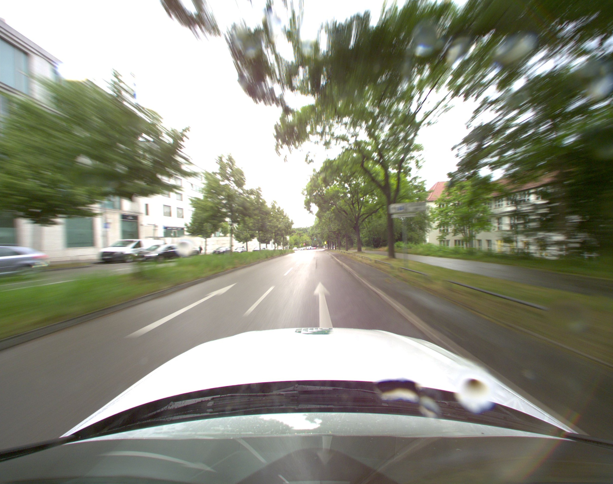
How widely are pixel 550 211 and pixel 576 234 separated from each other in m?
1.41

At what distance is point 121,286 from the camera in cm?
674

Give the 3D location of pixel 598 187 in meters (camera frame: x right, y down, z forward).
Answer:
(12.52, -2.29, 10.00)

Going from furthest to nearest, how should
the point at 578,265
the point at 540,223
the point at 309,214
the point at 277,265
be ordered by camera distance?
the point at 309,214 > the point at 277,265 > the point at 540,223 > the point at 578,265

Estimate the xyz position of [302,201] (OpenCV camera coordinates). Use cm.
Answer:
(-83, -393, 2337)

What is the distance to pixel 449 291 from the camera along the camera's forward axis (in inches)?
228

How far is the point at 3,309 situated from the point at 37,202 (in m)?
13.1

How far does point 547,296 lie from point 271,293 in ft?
20.9

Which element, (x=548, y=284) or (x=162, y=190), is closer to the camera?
(x=548, y=284)

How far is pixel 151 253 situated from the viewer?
16.6m

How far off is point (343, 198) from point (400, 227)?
9.35 meters

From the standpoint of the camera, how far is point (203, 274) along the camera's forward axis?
1012cm

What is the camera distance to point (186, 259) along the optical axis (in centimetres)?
1224

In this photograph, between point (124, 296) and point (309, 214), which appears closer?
point (124, 296)

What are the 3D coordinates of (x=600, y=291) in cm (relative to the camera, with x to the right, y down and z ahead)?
(658, 114, 521)

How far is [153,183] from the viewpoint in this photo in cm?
856

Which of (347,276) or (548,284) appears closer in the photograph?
(548,284)

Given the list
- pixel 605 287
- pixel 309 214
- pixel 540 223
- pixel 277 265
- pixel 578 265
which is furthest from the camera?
pixel 309 214

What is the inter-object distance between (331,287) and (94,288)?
670 centimetres

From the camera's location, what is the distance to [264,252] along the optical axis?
2582cm

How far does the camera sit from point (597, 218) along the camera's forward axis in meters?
9.51

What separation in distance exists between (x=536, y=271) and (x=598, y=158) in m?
6.27

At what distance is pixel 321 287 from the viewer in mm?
7614
